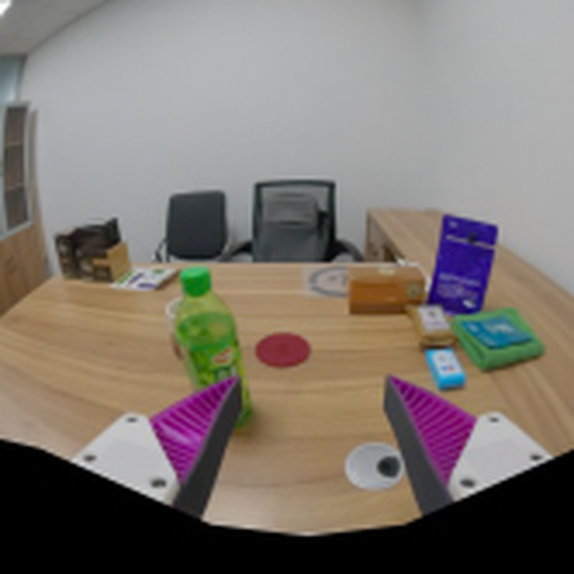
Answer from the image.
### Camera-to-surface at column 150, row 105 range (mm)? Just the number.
1563

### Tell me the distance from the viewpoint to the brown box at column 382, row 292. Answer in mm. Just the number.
558

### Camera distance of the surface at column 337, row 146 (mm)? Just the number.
1650

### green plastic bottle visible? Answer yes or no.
Yes

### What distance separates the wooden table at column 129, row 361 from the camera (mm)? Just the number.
462

